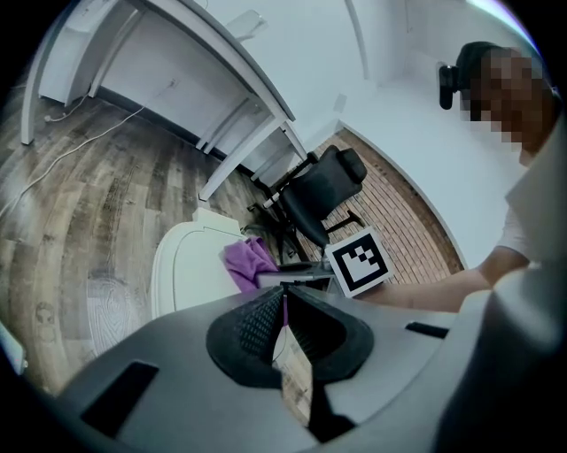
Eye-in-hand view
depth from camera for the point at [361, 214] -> Roughly 125.4 cm.
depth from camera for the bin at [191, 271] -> Roughly 15.0 cm.
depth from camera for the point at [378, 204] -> Roughly 117.8 cm.
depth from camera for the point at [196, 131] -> Roughly 97.3 cm.
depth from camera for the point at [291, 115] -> Roughly 57.0 cm.
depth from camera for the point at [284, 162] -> Roughly 167.3 cm.
